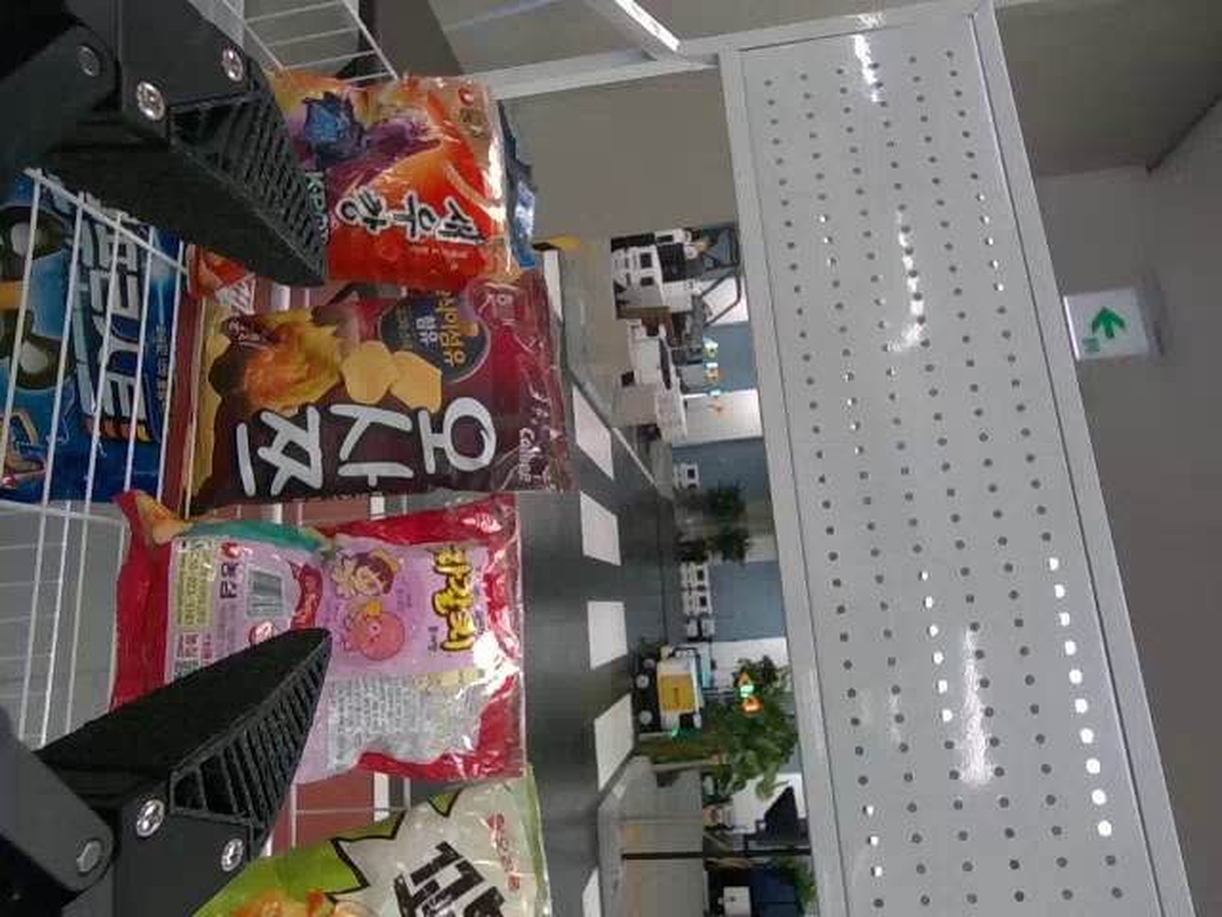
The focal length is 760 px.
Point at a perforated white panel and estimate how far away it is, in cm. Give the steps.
Location: (955, 459)
Opposite edges: (773, 510), (1092, 452)
Apparent size = √((1092 - 773)² + (510 - 452)²) = 324 px
True size ≈ 19.8 cm
Depth = focal length · true size / apparent size = 760 · 19.8 / 324 = 46.4 cm
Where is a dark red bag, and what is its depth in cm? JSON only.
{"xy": [382, 390], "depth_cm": 45.0}
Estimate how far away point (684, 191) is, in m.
2.394
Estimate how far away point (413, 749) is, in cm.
42.5
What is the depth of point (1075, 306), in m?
2.483
